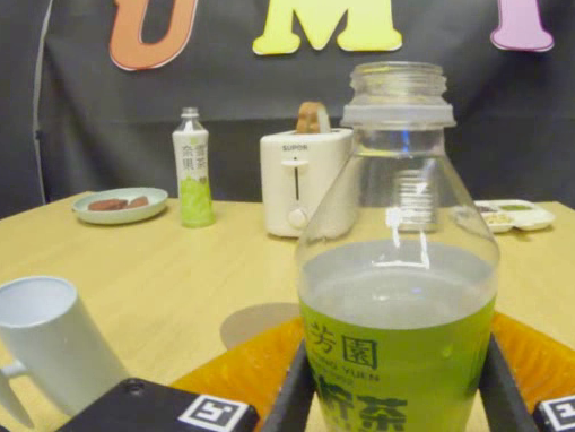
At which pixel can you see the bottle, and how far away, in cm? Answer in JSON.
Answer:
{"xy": [397, 297], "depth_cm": 9.0}

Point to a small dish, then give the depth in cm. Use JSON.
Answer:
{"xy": [516, 214], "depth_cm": 49.0}

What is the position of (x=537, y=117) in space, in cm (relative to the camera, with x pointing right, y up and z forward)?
(54.0, 24.4, 63.4)

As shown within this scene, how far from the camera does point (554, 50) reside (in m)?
0.58

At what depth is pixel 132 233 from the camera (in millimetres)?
573

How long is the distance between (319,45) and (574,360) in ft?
2.68

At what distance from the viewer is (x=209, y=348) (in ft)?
0.90

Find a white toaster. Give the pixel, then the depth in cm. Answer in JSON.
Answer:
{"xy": [302, 181], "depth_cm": 48.7}

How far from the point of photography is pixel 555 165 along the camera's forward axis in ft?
2.13

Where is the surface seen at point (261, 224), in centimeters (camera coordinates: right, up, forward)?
(-4.5, -1.7, 61.7)

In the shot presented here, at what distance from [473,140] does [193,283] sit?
644mm

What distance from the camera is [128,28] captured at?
82.4 cm

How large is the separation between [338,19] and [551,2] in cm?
53.1

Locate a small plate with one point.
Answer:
(120, 205)

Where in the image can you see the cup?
(51, 342)

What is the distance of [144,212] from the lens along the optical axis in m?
0.64

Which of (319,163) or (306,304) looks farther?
(319,163)

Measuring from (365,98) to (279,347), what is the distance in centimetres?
10.1

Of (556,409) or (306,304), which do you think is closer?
(556,409)

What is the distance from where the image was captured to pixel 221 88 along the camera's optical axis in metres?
0.80

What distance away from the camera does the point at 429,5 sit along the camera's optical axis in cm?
64.0

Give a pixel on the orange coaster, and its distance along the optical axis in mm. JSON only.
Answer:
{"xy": [559, 364], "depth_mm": 81}

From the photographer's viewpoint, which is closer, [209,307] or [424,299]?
[424,299]
